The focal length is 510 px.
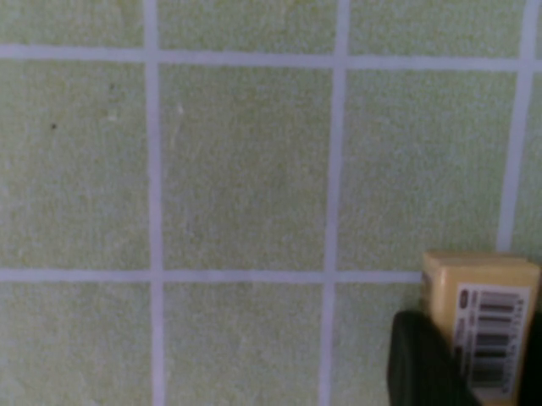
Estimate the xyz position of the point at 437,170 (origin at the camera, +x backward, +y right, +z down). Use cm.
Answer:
(-11.5, 3.9, -0.9)

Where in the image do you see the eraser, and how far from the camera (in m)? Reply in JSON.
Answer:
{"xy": [478, 372], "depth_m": 0.113}

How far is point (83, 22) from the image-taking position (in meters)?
0.10

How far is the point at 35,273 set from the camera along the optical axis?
115mm

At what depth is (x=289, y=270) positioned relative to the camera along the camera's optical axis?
11.8cm

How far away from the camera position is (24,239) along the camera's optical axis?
0.11 meters

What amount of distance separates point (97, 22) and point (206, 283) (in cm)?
6.0

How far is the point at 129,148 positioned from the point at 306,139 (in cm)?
3.8

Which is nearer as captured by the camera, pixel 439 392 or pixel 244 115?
pixel 439 392

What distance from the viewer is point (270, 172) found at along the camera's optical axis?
113 millimetres

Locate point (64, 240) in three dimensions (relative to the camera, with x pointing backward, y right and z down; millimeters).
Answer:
(-113, -44, 7)

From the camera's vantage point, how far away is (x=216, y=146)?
11.1 cm

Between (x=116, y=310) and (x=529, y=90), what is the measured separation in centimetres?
10.4

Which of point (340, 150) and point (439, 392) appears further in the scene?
point (340, 150)

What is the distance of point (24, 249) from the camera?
0.372 ft

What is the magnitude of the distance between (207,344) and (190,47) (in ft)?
0.22

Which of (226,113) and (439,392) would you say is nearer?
(439,392)

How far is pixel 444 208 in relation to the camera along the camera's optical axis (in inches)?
4.59
